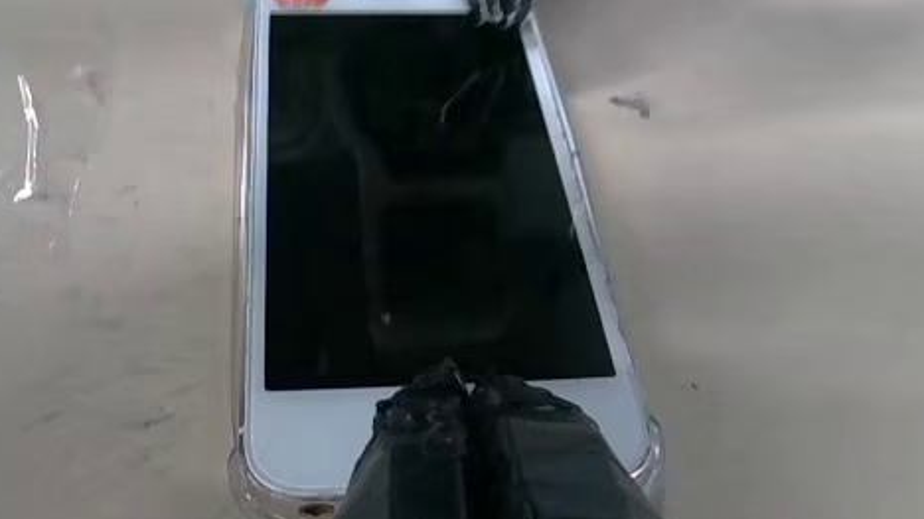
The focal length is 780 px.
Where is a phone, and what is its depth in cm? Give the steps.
Position in the image: (372, 85)
Endpoints: (238, 253), (589, 215)
Size in pixels = √((589 − 238)² + (253 − 215)²) = 353 px
Real size ≈ 5.7 cm
Distance from the camera = focal length × real size / size in pixels = 780 × 5.7 / 353 = 12.6 cm
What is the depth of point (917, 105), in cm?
14.8
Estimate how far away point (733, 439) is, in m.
0.113
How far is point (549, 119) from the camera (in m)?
0.137
